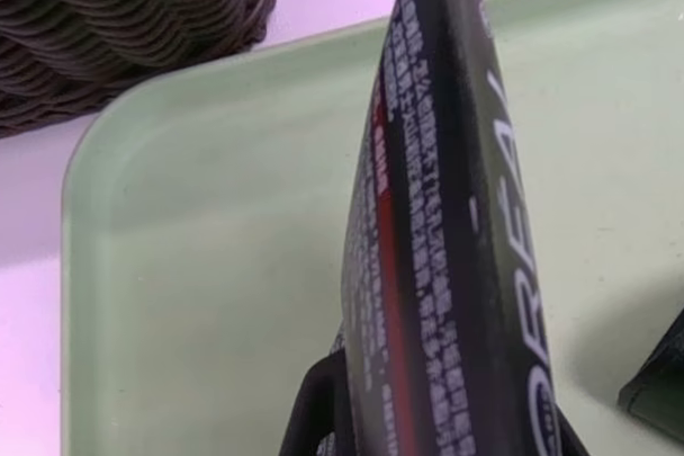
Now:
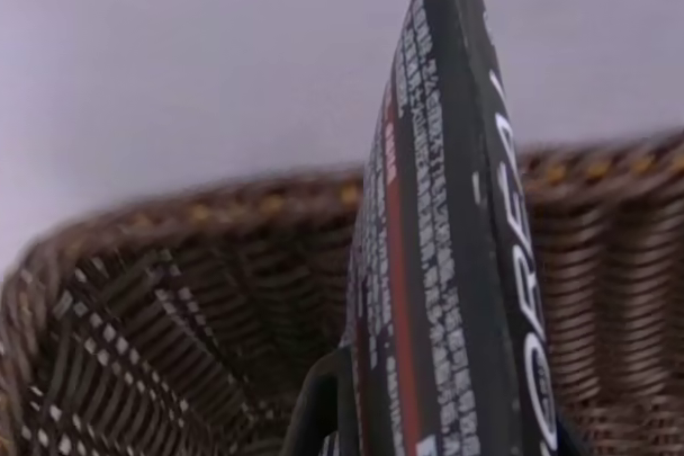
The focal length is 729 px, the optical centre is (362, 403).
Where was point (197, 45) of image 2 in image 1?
out of view
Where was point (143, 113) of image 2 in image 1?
out of view
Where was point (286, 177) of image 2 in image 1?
out of view
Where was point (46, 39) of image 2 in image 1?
out of view
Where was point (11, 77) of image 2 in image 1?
out of view
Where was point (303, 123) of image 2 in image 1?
out of view
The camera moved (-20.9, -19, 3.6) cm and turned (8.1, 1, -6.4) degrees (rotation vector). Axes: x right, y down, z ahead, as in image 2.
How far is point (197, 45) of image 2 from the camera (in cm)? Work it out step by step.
In image 1: out of view, so can't triangulate
Depth by eye ≈ 15.6 cm
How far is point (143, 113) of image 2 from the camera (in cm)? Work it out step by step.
In image 1: out of view, so can't triangulate
Depth by eye ≈ 17.4 cm
